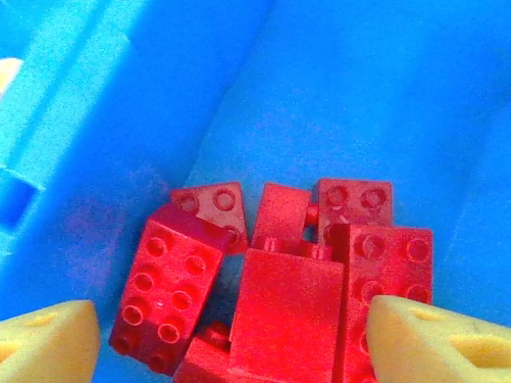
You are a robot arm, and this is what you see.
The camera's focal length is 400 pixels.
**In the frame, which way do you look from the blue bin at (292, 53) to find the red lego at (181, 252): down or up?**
down

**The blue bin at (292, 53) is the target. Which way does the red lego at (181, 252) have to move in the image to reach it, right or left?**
right

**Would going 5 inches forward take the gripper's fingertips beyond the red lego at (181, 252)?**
Yes.

